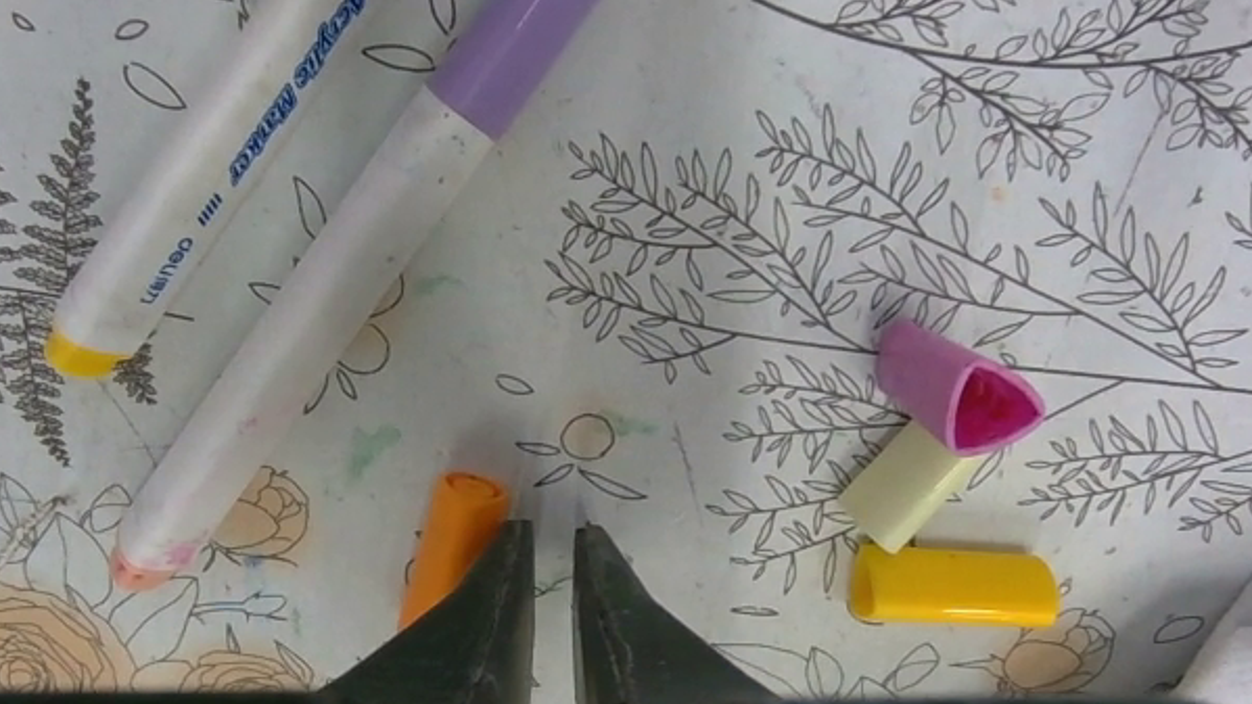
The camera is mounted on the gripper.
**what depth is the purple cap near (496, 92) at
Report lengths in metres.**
0.122

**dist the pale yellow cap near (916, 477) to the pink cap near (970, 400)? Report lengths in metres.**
0.022

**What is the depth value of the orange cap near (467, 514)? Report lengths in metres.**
0.146

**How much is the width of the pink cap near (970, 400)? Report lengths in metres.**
0.012

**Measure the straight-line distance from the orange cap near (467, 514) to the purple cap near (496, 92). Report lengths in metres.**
0.064

